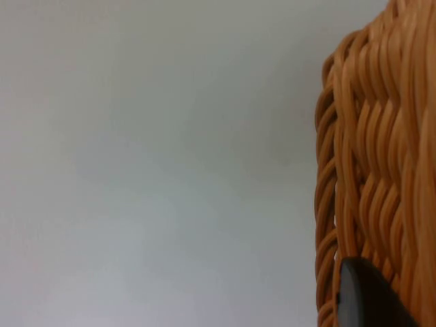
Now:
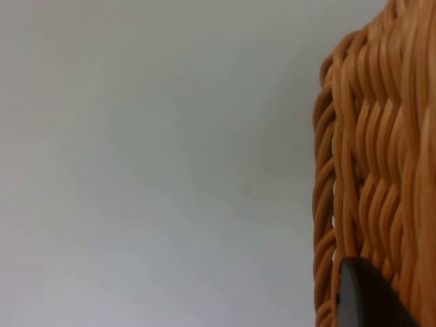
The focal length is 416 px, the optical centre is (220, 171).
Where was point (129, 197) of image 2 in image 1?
[180, 159]
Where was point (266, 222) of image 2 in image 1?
[302, 199]
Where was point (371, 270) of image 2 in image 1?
on the gripper
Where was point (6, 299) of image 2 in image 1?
[62, 241]
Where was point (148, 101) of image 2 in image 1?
[207, 68]
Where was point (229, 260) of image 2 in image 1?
[264, 230]
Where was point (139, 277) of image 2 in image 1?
[182, 236]
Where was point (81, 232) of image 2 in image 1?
[134, 186]
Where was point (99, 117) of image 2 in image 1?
[160, 78]
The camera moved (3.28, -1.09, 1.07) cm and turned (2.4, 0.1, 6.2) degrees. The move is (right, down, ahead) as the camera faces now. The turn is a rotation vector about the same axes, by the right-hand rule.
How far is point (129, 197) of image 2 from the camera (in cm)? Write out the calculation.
Same point in image 1: (180, 159)
Lens distortion: small
With the camera's turn undone = (180, 159) rotated by (-2.4, -0.1, -6.2) degrees = (179, 181)
Parallax in x = 179 − 129 = 50 px
Pixels from centre = 179 − 220 = -41 px
Depth = (focal length × move right − pixels from centre × move ahead) ÷ parallax = (416 × 3.28 − (-41) × 1.07) ÷ 50 = (1364.48 − (-43.87)) ÷ 50 = 1408.35 ÷ 50 = 28.2 cm
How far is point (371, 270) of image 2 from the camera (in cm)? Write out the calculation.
Same point in image 1: it moves with the camera, so can't triangulate
Depth by eye ≈ 13.1 cm
